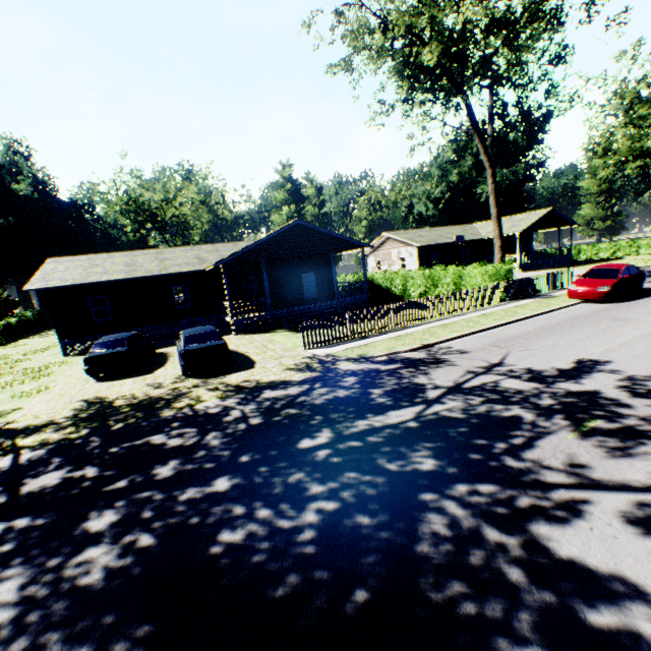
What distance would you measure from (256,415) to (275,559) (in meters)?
4.44

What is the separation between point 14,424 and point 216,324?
17.2m

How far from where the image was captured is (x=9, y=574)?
4.39 metres

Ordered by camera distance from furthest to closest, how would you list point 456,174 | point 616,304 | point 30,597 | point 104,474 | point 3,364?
point 456,174
point 3,364
point 616,304
point 104,474
point 30,597

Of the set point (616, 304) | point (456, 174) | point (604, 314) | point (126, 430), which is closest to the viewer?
point (126, 430)

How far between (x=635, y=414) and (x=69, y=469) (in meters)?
11.4

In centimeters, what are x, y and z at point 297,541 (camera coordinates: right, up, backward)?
(-37, -287, -432)

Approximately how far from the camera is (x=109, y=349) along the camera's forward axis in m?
14.2

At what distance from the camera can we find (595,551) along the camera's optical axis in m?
3.66

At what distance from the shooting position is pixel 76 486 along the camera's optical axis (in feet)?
20.4

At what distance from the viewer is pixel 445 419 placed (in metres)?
6.93

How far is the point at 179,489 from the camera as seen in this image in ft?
18.8

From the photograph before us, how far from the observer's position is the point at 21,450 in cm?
812

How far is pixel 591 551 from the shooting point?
3.67m

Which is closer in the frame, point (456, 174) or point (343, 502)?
point (343, 502)

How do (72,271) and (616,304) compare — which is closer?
(616,304)

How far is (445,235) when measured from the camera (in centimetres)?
3966

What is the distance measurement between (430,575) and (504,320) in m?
13.3

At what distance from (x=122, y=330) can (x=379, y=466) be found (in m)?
22.2

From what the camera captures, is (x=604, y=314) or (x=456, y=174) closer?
(x=604, y=314)

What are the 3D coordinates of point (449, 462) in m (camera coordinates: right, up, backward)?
(2.10, -2.32, -5.52)

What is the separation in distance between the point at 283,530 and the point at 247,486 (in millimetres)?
1289

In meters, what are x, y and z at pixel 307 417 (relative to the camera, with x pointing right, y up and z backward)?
(-0.43, -2.22, -7.85)
